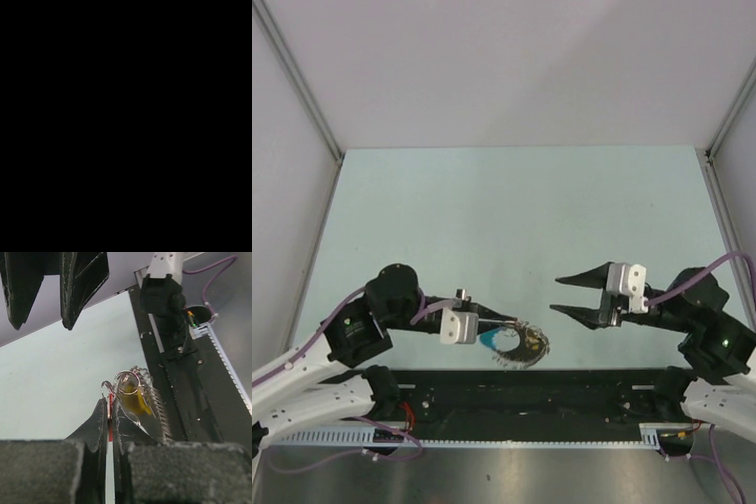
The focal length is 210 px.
The spot at pixel [103, 372] — depth in centimetres?
55 centimeters
The key near [110, 411] is how far from the spot at pixel [83, 304] in centimetres?
11 centimeters
how far past the key near [110, 411] is the spot at pixel [2, 419], depth-wise
Measure in centimetres.
48 centimeters
Please tell me the depth of the spot at pixel [62, 436] as seen from the camera. Measure in centimetres.
49 centimeters
Tell me the distance from the camera to the spot at pixel [83, 304]. Measure in centimetres.
18 centimeters
Depth of the spot at pixel [173, 299] from the viewer in centimetres?
42 centimeters
Now find how far the spot at pixel [237, 379] is from the spot at pixel [173, 299]. Measure in centimetres.
20 centimeters
How far into the scene is the spot at pixel [237, 379], counting from the camera in centimetres?
42 centimeters
